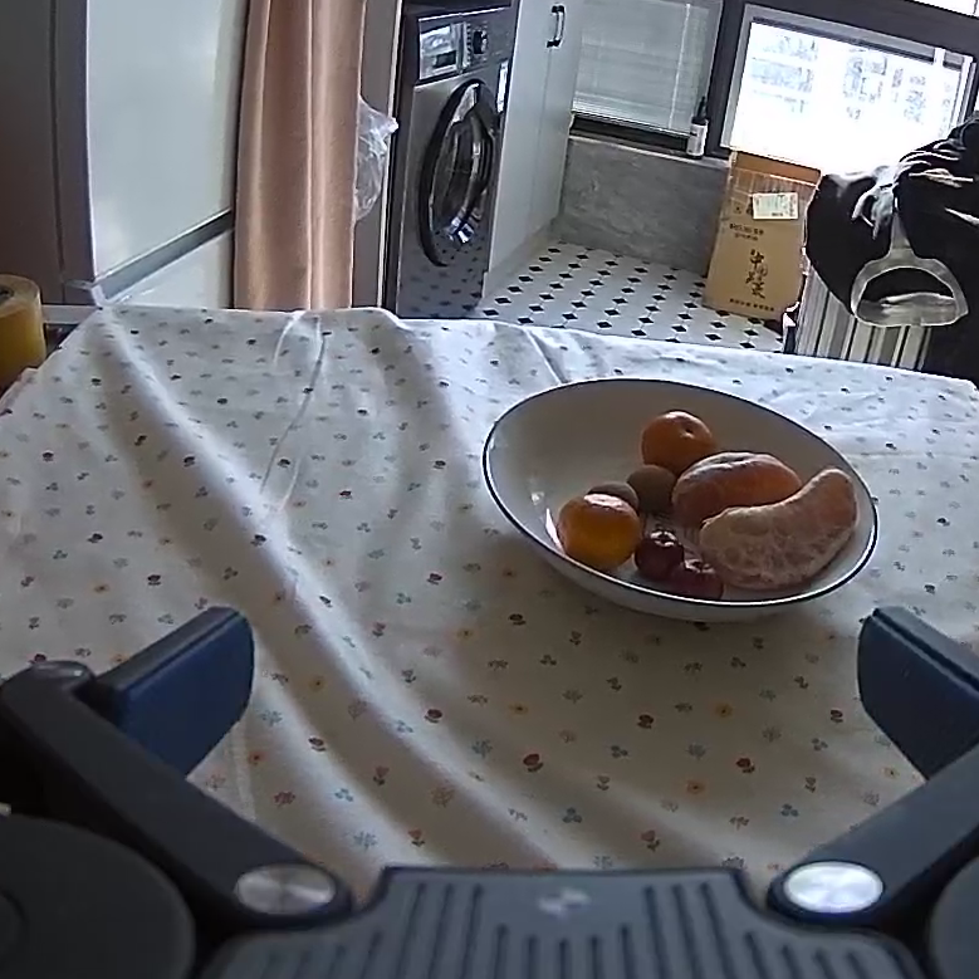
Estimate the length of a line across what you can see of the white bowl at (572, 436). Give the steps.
True size ~ 20.4 cm
Opposite edges: (484, 462), (875, 540)
Size in the image = sqrt((875 - 484)**2 + (540 - 462)**2) = 399 px
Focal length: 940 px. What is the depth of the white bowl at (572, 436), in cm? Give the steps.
Depth = focal length * true size / size in the image = 940 * 20.4 / 399 = 48.1 cm
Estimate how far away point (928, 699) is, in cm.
11.2
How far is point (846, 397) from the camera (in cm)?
67.5
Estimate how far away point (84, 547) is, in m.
0.412
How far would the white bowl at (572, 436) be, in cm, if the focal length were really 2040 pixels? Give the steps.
Depth = focal length * true size / size in the image = 2040 * 20.4 / 399 = 104.3 cm
